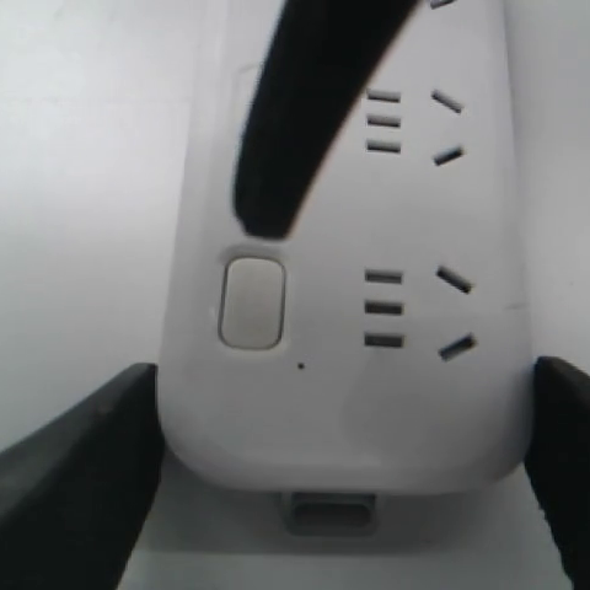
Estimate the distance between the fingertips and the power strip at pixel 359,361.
1.6 centimeters.

